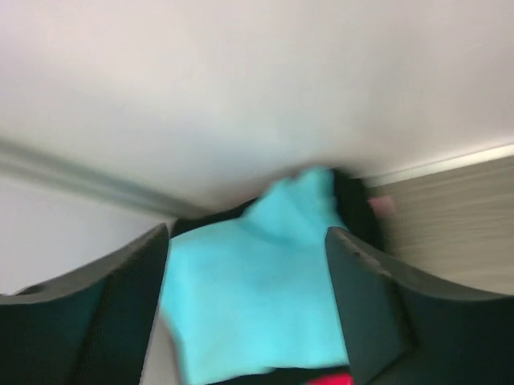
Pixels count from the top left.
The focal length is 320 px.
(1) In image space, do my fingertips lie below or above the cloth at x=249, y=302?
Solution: Above.
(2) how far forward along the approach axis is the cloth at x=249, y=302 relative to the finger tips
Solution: 2.5 cm.
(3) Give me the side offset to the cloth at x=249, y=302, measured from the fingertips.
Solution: Left by 0.4 cm.
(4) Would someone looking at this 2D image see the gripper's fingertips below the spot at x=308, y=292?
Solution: No.
